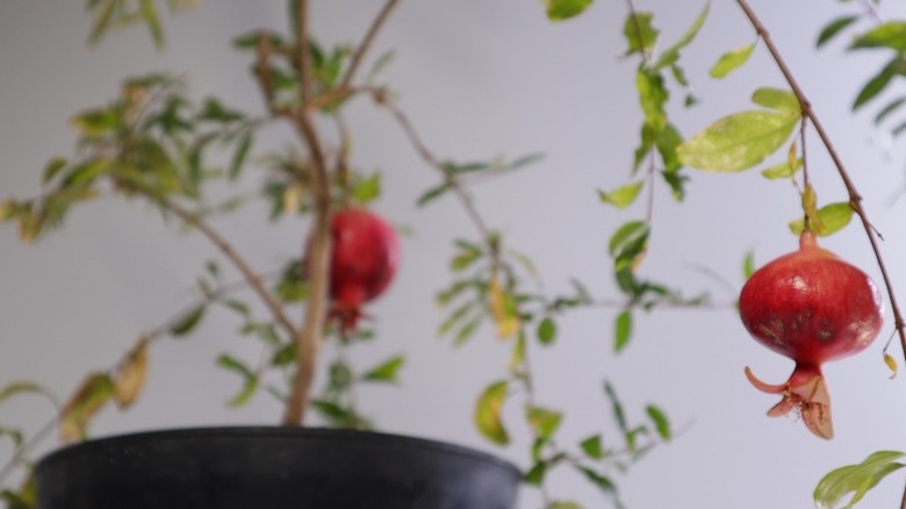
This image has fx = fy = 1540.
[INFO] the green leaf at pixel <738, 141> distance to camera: 50.2 centimeters
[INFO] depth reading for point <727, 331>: 87.2 centimeters
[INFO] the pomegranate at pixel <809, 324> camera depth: 46.4 centimeters
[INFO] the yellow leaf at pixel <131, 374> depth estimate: 73.0 centimeters
